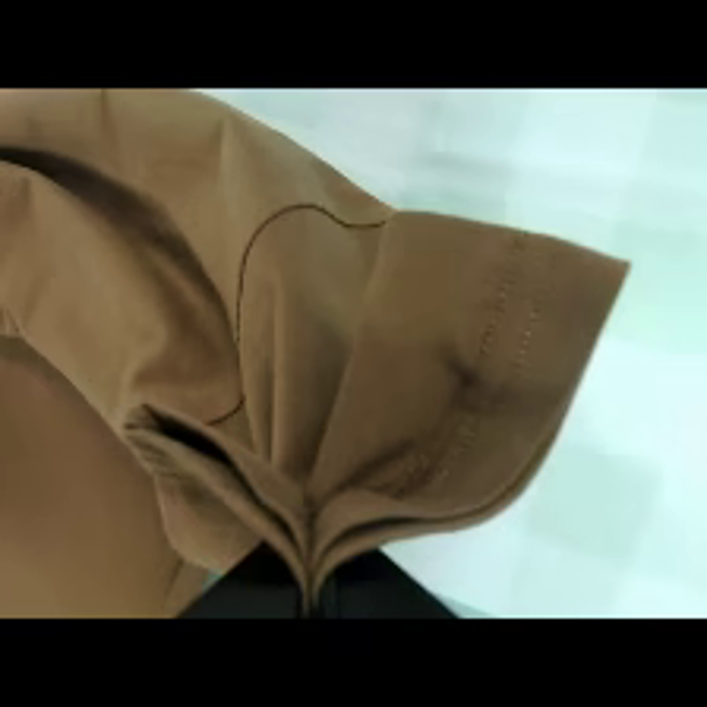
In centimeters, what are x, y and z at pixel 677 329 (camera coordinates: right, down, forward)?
(12.6, -2.1, 24.7)

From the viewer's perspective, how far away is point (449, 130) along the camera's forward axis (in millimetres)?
268

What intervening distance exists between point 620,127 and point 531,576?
6.54 inches

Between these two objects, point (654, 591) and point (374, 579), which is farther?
point (654, 591)

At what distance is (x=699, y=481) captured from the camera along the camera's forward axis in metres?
0.251

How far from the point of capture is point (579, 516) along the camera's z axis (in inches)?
10.63

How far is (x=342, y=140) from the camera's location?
0.285m

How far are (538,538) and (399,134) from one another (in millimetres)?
164

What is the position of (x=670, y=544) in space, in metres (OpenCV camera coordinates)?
(0.129, 0.054, 0.259)

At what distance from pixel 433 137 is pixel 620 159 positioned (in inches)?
2.59

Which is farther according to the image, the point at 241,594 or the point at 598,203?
the point at 598,203

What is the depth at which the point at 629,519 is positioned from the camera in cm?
26.3

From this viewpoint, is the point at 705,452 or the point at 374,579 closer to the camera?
the point at 374,579

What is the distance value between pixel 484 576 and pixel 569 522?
0.041 m

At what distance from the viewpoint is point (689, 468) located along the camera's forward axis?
252 mm

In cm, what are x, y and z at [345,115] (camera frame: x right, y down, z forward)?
(1.5, -10.9, 28.3)

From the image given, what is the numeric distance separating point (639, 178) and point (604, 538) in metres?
0.128

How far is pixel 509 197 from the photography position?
0.264 meters

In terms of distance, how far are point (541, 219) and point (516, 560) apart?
5.12 inches

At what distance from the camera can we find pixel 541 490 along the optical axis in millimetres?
274

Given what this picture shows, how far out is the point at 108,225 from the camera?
25.8 centimetres
